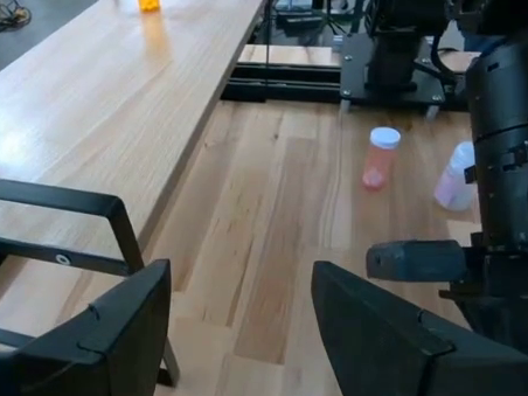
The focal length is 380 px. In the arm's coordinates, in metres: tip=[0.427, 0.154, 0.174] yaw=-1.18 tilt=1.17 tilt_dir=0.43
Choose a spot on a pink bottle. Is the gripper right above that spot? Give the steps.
Pink bottle: pixel (379, 157)
Going straight down, the gripper lands: below the picture
Error right in the picture ≈ 0.138 m
Error up in the picture ≈ 0.240 m
Picture right, in the arm's axes = (cos(yaw), sin(yaw)) = (cos(-1.18), sin(-1.18)) = (0.381, -0.925)
Picture up, in the arm's axes = (-sin(yaw), cos(yaw)) = (0.925, 0.381)
Move = error right × picture right + error up × picture up = 0.138 × (0.381, -0.925) + 0.240 × (0.925, 0.381) = (0.275, -0.036) m
New position = tip + move = (0.427, 0.154) + (0.275, -0.036) = (0.702, 0.118) m
Length of the move = √(0.275² + (-0.036)²) = 0.277 m
Lined up (within 0.02 m)? 0.277 ≥ 0.02, so no
